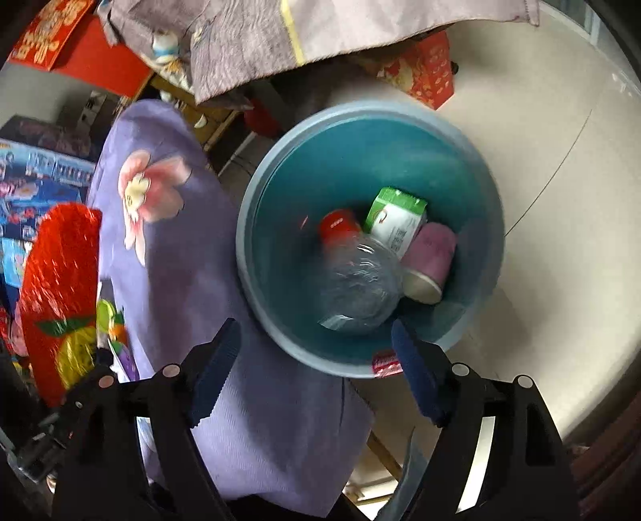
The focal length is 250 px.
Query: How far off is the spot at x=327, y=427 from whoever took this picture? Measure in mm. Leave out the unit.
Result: 180
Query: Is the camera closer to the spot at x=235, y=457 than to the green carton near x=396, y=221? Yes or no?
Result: yes
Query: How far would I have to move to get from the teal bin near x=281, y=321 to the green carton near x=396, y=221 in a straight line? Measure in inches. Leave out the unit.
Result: 7.8
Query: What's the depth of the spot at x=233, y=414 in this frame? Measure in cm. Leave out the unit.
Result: 15.1
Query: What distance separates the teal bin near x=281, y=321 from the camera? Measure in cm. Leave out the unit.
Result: 21.4
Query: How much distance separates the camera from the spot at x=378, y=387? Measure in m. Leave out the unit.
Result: 0.578
